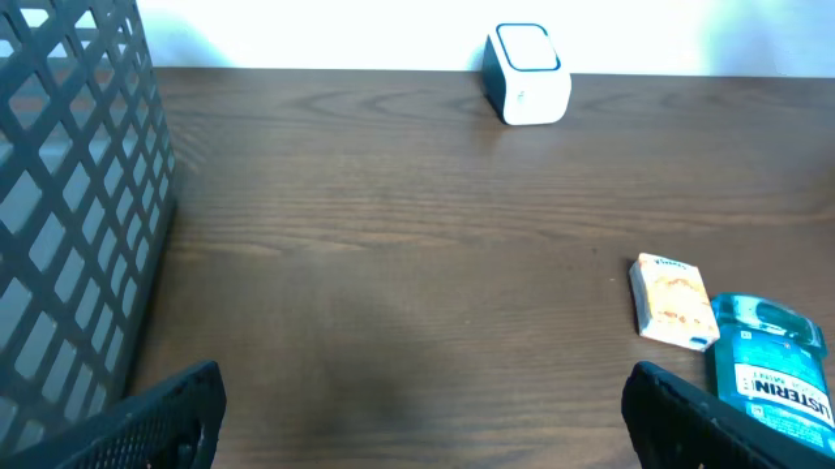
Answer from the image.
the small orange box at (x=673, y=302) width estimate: 0.058 metres
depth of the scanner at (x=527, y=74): 0.494 metres
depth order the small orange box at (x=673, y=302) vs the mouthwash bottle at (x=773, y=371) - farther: the small orange box
